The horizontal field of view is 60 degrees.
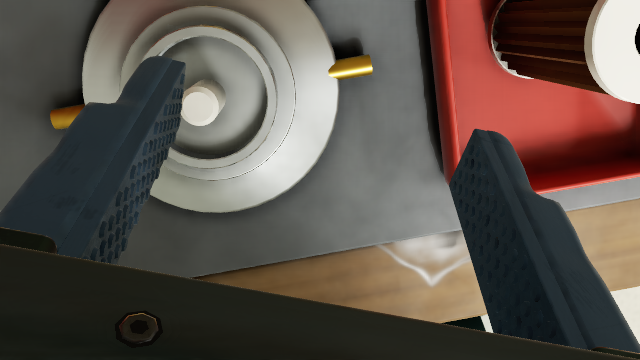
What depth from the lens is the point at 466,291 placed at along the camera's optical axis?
0.337 metres

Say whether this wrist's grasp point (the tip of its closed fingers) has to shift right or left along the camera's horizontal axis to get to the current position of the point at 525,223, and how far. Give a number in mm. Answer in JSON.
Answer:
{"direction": "right", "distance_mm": 42}

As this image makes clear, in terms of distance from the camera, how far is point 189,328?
6.0 centimetres

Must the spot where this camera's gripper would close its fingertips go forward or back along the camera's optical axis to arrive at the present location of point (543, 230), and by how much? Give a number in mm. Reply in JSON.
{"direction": "back", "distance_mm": 37}

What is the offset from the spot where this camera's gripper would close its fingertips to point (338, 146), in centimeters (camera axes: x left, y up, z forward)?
(-0.8, 0.3, 14.3)

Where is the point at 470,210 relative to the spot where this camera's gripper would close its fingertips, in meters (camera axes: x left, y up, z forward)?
(-0.036, -0.022, -0.012)

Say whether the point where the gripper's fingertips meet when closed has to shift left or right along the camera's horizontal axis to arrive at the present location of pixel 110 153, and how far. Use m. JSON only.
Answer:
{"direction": "left", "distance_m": 0.040}

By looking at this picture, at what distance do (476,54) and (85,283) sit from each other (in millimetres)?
256

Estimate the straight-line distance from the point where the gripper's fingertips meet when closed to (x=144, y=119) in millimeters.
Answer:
53

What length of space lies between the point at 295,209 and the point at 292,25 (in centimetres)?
9.8

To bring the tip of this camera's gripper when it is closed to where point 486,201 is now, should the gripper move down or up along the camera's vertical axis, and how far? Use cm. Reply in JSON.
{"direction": "down", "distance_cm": 2.0}

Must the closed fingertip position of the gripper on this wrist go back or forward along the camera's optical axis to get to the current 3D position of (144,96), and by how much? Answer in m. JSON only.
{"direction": "back", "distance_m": 0.030}

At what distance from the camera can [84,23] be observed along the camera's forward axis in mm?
271

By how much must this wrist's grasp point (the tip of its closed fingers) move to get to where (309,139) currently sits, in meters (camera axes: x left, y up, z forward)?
(0.007, 0.006, 0.123)

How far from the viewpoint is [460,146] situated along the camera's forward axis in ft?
0.968

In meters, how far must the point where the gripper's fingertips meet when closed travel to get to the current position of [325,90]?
0.122

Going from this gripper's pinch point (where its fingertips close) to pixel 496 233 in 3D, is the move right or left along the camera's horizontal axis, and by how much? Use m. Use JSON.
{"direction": "right", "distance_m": 0.038}

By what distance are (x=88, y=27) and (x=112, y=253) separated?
20.7cm

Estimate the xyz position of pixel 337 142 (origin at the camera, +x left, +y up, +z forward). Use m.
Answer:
(-0.009, 0.020, 0.294)

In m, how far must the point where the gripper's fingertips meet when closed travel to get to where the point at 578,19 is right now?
0.111
